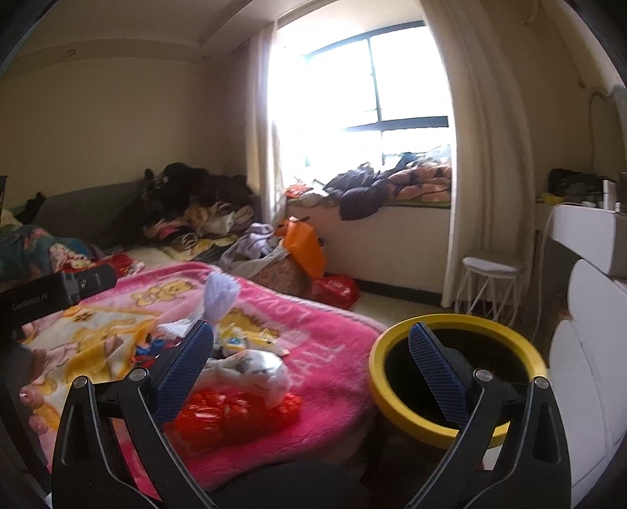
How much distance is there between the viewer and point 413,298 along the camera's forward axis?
5.051 ft

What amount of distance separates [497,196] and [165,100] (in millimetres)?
3080

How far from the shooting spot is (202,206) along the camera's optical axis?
5.534ft

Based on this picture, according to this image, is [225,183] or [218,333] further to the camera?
[225,183]

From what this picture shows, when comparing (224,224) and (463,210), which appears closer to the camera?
(463,210)

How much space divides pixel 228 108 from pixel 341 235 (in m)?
2.096

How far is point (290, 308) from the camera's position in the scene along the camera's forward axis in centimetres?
49.7

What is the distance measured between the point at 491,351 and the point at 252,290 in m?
0.536

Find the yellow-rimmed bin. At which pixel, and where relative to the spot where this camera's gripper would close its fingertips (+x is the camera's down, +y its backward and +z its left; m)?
(403,377), offset (0.170, -0.224, -0.155)

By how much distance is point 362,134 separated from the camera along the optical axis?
2.179m

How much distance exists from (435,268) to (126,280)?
1.628 meters

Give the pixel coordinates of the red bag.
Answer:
(220,415)

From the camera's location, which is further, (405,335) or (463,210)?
(463,210)

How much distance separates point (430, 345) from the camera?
89mm

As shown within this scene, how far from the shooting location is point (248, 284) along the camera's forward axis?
61.4cm

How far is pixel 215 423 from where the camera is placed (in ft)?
0.580

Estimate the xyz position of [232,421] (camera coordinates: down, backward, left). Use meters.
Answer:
(0.163, -0.189, 0.079)

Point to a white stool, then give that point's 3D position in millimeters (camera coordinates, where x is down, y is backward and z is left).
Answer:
(490, 274), at (75, -822, -763)

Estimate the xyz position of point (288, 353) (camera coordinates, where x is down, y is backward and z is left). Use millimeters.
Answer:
(152, -356, 38)

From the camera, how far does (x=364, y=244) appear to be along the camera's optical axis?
5.519 feet
